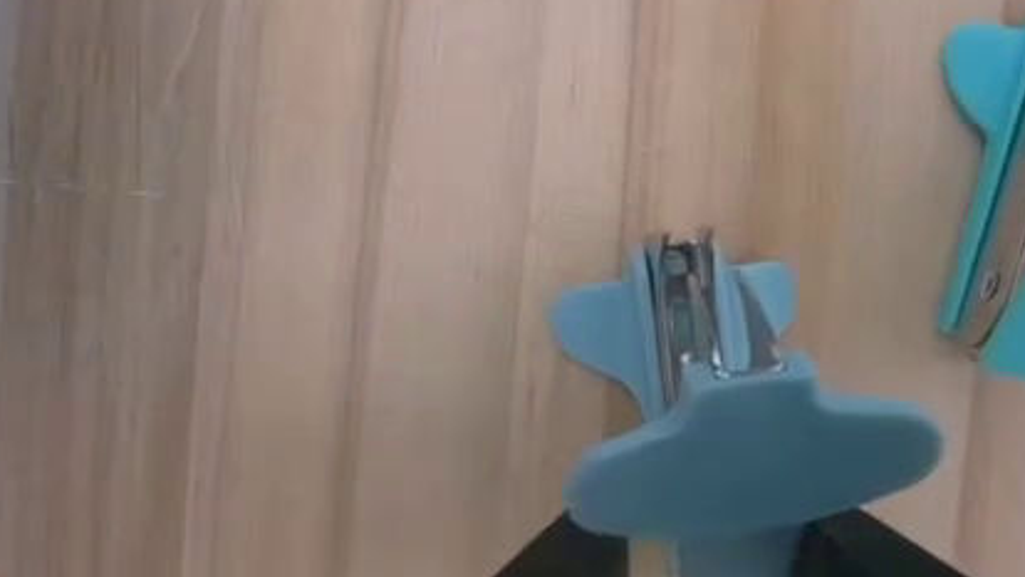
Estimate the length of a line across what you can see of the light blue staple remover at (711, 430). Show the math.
Physical size ~ 2.6 cm
Edges: (600, 534), (796, 351)
Apparent size = sqrt((796 - 600)**2 + (534 - 351)**2) = 268 px
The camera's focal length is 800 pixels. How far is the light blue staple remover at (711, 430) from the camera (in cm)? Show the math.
Depth = focal length * physical size / apparent size = 800 * 2.6 / 268 = 7.8 cm
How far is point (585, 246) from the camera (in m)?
0.12
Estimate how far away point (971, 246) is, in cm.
12.2
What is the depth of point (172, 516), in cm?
11.6
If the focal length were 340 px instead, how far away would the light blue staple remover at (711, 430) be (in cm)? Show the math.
Depth = focal length * physical size / apparent size = 340 * 2.6 / 268 = 3.3 cm
